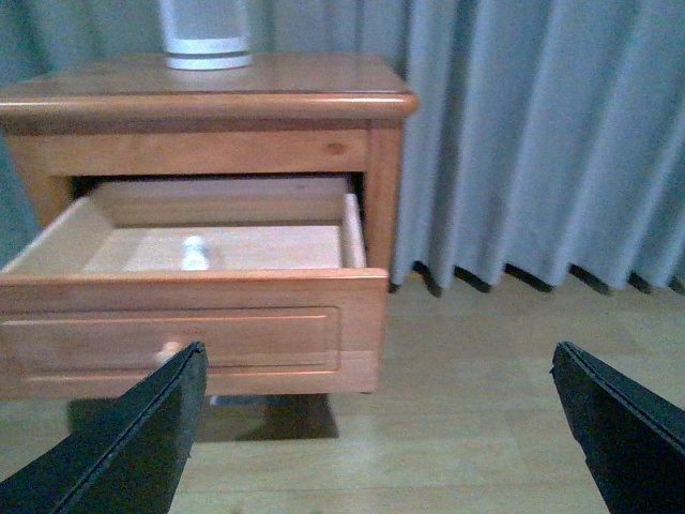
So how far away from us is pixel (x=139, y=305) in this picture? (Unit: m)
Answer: It's about 0.360 m away.
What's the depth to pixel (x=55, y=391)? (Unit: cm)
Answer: The camera is 40.5 cm from pixel (x=55, y=391).
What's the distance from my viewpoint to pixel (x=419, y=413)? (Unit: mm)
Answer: It's 721 mm away.
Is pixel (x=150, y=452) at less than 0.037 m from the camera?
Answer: No
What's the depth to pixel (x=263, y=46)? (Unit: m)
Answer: Looks like 0.786 m.
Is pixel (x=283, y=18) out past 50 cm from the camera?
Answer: Yes
